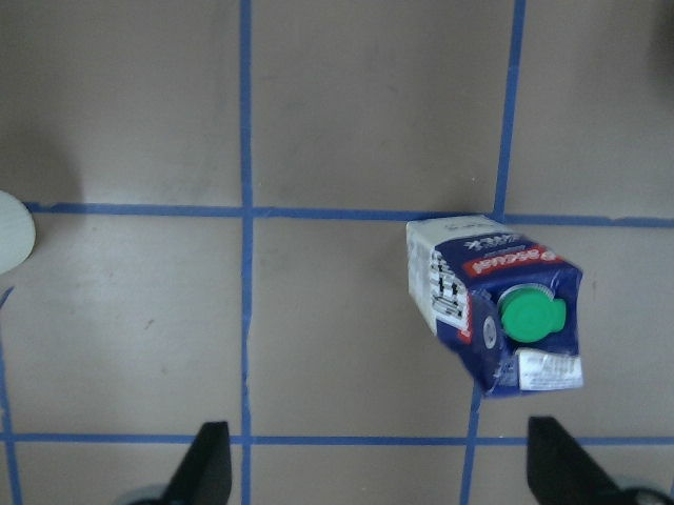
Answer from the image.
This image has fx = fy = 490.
Point 634,193 is how far from the camera in m? Tell me briefly.
Looks like 0.463 m.
Find the distance between point 120,319 and the camera. Report lengths in m. Answer in a sentence.
Its depth is about 0.476 m.
How far are point 634,193 and point 582,63 from each other in m? Tell me briefly.
Estimated: 0.133 m.
Give the depth of point 182,484 relative to the camera. Report lengths in m. Tell me briefly.
Maybe 0.111 m.
Which object has the greater depth, point 492,64 or point 535,380? Answer in a sentence.
Point 492,64 sits farther back.
Depth of point 435,394 from the viewer in m? Answer in a sentence.
It's about 0.507 m away.
